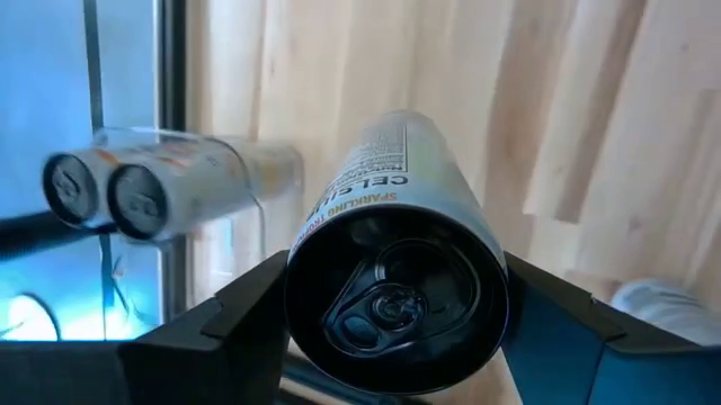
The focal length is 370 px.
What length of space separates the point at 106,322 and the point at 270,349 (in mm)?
2344

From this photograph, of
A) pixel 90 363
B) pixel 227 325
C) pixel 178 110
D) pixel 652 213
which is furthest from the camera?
pixel 178 110

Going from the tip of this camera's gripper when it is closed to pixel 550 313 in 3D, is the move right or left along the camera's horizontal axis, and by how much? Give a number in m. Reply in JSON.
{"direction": "right", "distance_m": 0.028}

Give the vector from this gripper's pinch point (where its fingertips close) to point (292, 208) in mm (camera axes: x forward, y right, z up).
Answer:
(275, -84, 16)

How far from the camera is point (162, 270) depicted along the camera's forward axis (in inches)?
17.89

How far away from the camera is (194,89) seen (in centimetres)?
39.6

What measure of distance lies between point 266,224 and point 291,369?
0.174 metres

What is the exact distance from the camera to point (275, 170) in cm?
34.5

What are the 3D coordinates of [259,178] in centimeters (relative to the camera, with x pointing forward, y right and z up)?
(32.4, -9.2, 2.4)

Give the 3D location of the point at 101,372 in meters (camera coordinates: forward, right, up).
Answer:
(0.036, -0.026, -0.016)

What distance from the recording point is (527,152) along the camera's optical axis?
0.301 metres

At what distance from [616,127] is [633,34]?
66 mm

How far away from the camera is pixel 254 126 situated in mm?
382

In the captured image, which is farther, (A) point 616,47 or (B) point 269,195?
(B) point 269,195

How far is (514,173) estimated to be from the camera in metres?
0.308

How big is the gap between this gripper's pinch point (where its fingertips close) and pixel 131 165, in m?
0.211

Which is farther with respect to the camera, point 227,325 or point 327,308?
point 327,308

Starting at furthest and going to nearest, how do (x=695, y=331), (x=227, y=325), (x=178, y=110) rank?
1. (x=178, y=110)
2. (x=695, y=331)
3. (x=227, y=325)

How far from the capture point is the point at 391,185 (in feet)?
0.284

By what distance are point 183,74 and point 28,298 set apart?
2.544 meters

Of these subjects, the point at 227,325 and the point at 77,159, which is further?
the point at 77,159

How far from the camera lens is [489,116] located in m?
0.305

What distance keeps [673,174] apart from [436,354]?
28.8 cm

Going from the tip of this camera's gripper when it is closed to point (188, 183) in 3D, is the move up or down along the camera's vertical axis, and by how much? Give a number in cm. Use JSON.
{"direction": "up", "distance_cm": 3.4}

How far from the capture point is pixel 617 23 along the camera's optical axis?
262mm

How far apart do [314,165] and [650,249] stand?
0.298 meters

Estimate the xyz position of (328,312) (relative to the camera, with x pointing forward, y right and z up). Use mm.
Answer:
(87, -8, -25)
